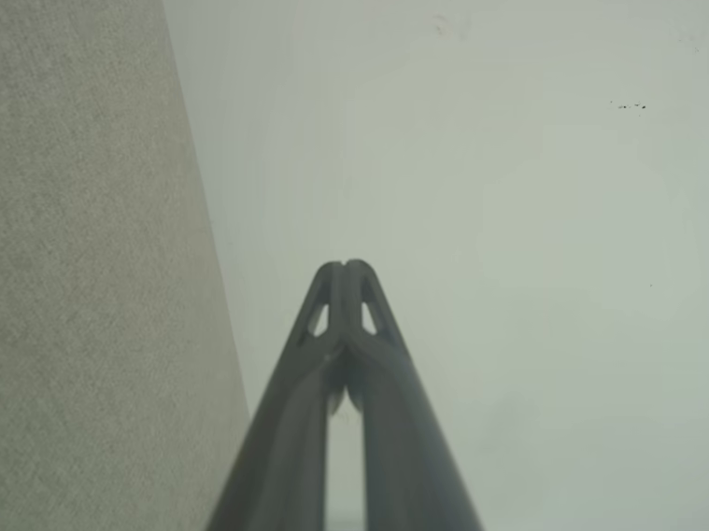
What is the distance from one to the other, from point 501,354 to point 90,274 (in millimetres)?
721

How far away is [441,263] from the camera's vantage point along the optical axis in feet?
2.295

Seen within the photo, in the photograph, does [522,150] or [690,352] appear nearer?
[522,150]

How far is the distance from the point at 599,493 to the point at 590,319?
0.434m

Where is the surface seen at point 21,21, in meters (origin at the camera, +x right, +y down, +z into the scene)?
(-0.133, -0.097, 0.174)

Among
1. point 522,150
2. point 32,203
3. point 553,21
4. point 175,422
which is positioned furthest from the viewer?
point 522,150

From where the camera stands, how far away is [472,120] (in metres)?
0.567

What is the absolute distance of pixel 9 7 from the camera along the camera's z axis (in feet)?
0.549

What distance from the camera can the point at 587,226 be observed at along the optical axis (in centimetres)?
65.5

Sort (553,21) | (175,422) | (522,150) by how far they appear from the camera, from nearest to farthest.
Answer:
(175,422)
(553,21)
(522,150)

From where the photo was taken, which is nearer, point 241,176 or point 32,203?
point 32,203

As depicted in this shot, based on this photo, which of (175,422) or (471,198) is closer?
(175,422)

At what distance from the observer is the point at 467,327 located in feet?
2.541

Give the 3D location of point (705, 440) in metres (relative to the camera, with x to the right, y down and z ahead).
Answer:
(0.654, 0.329, 0.837)

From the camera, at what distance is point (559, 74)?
530 mm

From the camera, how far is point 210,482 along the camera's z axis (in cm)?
40.1

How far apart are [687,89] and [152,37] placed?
59.9cm

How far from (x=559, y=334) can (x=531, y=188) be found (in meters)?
0.295

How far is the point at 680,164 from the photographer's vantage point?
1.945ft

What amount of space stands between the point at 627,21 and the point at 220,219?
569 millimetres

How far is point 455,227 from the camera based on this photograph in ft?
2.167

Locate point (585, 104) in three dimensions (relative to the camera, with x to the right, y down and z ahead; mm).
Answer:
(286, -200, 551)

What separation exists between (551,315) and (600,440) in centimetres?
34.4
